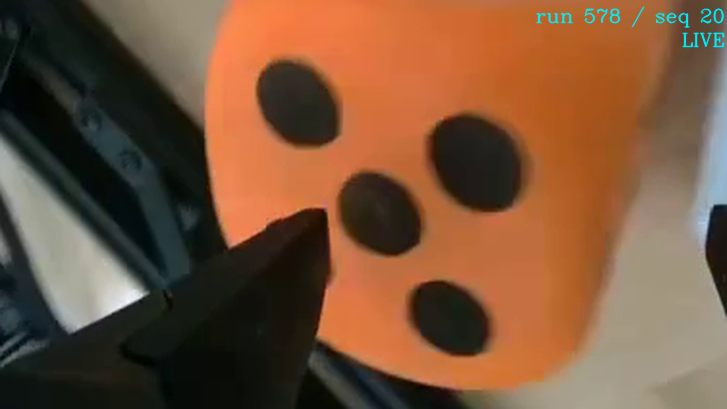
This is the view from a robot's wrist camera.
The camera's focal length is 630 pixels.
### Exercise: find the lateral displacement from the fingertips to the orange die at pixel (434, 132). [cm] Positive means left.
1.4

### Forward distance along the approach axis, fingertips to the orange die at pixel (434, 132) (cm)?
0.8

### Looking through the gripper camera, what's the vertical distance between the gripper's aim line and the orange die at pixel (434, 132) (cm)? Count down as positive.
-1.4

